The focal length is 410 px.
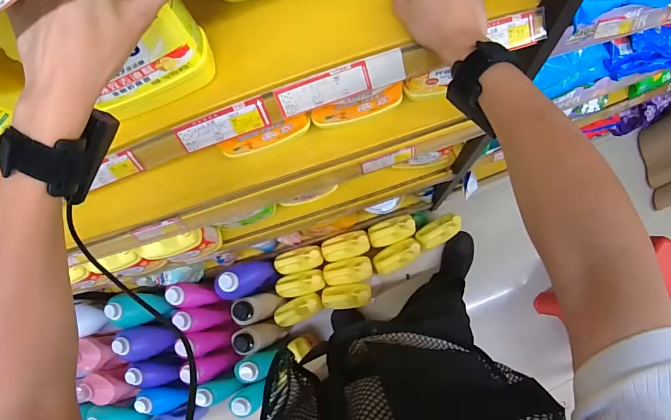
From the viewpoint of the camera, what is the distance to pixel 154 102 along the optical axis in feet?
1.164

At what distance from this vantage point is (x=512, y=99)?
278 millimetres

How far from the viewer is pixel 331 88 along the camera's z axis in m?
0.382

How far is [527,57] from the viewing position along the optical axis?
0.420 m

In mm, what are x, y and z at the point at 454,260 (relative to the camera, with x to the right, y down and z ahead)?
(412, 177, 1365)

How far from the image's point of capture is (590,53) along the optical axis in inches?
23.94

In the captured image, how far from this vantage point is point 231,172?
0.644 meters

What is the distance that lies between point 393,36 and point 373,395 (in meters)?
0.329

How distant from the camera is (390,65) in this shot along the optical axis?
376mm

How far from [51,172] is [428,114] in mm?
650

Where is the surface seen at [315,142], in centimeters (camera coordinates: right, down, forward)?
(-3.2, -10.8, 64.9)

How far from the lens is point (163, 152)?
0.393 meters

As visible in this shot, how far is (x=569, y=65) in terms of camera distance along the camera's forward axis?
60.7cm

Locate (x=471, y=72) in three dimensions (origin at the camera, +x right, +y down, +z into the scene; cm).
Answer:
(11.4, -10.9, 30.9)
